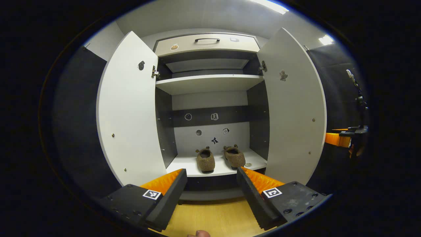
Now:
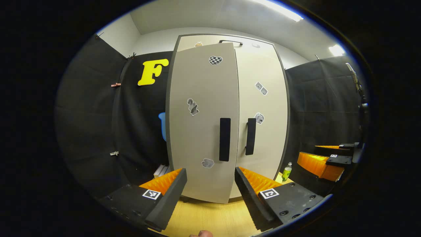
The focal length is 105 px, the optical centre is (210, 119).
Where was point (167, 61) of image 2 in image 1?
hidden
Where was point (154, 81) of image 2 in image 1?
hidden
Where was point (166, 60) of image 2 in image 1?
hidden
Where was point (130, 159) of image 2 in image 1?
hidden
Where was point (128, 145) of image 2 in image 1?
hidden
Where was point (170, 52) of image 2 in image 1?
hidden
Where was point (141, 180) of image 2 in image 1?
hidden
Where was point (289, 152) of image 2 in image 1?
hidden
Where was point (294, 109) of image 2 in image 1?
hidden
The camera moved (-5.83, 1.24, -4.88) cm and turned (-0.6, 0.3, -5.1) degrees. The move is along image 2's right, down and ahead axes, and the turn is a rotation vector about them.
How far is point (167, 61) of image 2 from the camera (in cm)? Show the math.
In image 1: hidden, so can't triangulate
Depth by eye ≈ 91.3 cm
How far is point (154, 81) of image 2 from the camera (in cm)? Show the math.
In image 1: hidden, so can't triangulate
Depth by eye ≈ 87.9 cm
